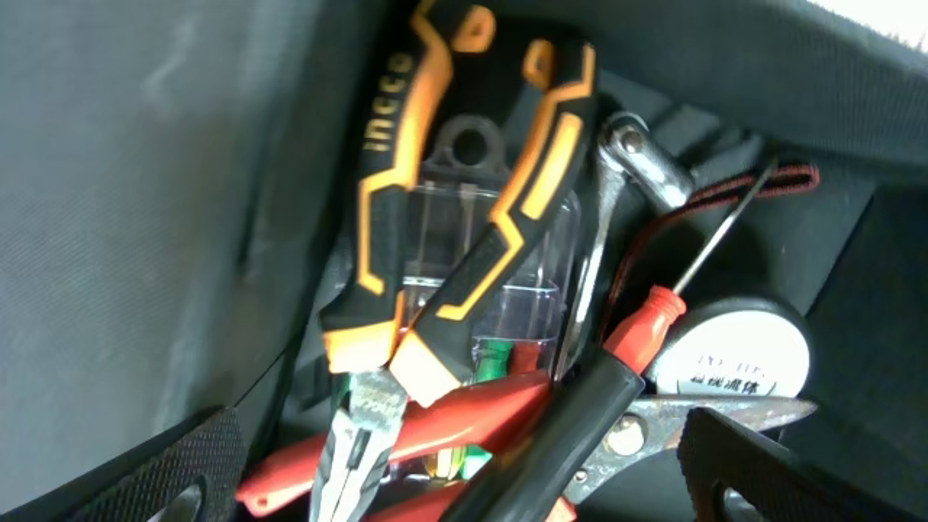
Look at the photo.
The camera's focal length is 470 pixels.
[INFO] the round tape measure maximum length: 4.2 cm
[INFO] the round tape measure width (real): 2.8 cm
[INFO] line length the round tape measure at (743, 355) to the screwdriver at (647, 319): 3.2 cm
